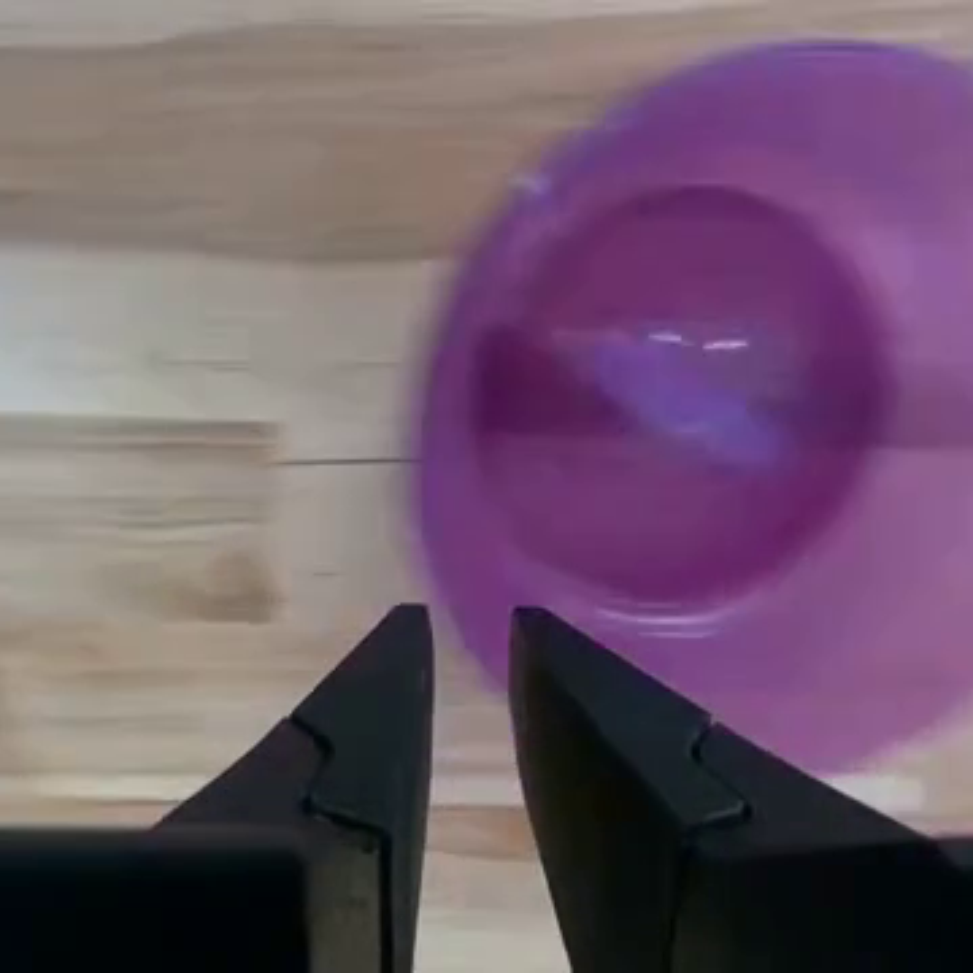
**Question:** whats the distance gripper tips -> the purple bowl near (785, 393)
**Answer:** Approx. 4.5 inches

